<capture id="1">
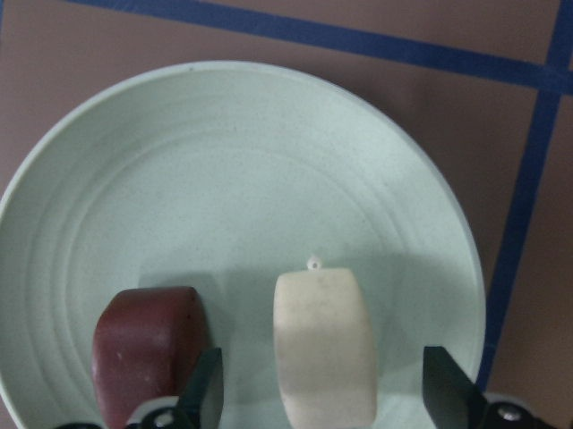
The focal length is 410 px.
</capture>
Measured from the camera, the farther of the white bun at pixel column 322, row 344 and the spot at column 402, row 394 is the spot at column 402, row 394.
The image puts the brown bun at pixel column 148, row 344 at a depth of 15.1 cm.
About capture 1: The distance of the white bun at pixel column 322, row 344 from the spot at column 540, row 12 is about 15.8 cm.
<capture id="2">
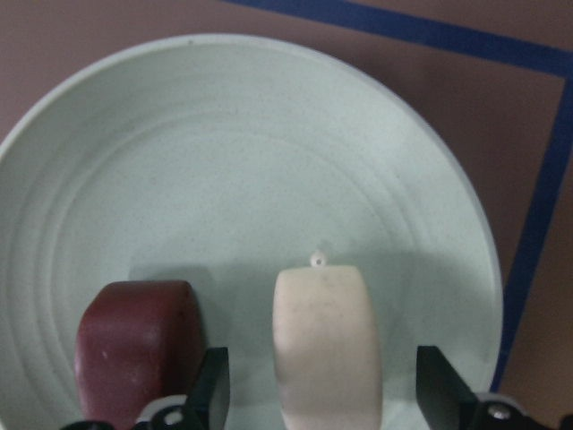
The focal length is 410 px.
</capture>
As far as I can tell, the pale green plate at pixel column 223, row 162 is 16.4 cm from the camera.
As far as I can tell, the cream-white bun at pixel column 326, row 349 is 13.4 cm from the camera.
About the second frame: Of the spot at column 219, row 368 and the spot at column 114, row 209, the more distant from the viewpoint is the spot at column 114, row 209.
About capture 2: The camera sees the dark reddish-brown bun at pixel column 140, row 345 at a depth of 13.9 cm.
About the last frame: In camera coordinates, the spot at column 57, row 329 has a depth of 17.2 cm.
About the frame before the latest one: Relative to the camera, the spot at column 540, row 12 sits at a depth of 16.7 cm.
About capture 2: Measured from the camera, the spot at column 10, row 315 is 16.4 cm away.
